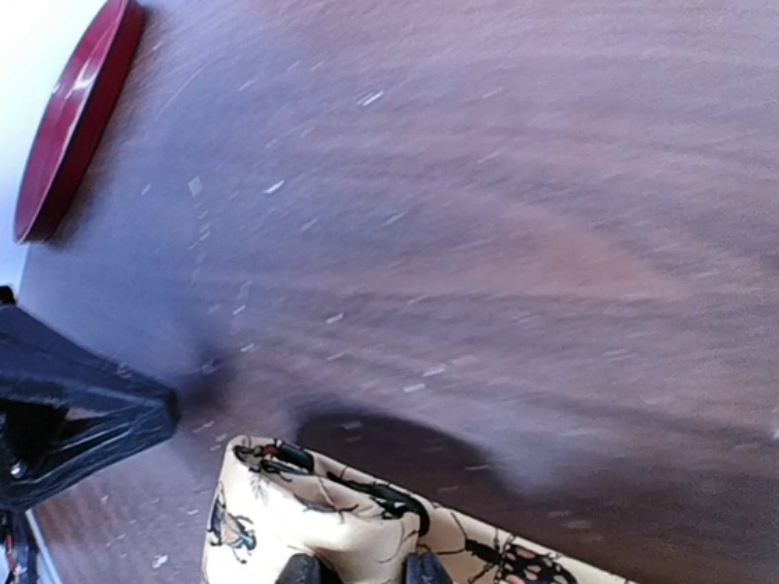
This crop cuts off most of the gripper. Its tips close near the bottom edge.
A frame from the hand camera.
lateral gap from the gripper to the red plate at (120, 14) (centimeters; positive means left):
20.7
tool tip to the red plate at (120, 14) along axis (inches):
13.2
